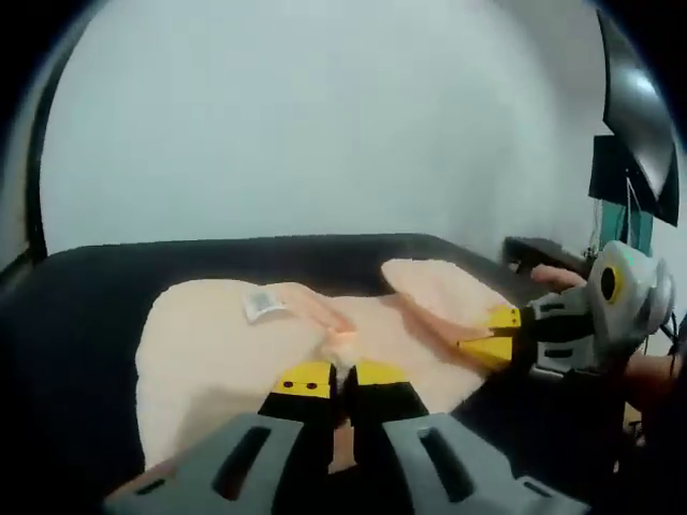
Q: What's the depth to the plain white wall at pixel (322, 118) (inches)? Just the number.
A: 17.4
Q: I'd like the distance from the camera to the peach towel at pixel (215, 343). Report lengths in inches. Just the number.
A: 5.8
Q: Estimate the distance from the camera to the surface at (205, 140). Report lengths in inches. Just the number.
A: 13.8
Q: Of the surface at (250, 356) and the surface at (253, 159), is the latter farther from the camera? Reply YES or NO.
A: YES.
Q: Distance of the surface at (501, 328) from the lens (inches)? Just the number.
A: 6.0
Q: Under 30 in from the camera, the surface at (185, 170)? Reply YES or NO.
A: YES.
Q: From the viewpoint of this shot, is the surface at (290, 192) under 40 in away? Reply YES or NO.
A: YES.
